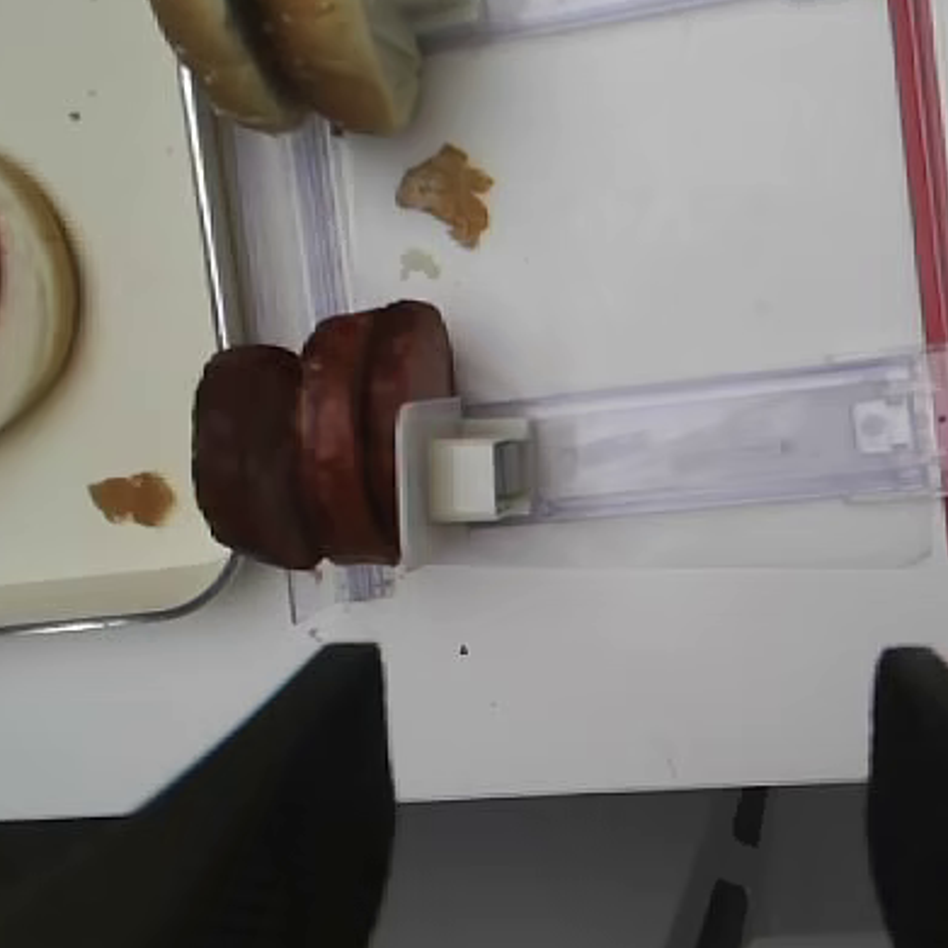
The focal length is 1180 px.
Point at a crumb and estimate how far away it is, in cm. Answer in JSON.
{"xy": [444, 187], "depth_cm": 32.0}
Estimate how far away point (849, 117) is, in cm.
30.0
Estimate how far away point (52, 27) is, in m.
0.338
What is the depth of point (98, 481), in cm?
34.2
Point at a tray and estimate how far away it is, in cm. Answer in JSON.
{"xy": [3, 23], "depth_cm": 34.0}
